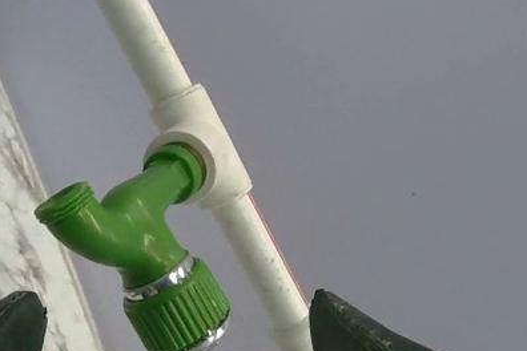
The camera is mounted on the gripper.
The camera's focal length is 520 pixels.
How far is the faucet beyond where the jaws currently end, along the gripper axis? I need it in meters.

0.037 m

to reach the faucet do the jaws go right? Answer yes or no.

no

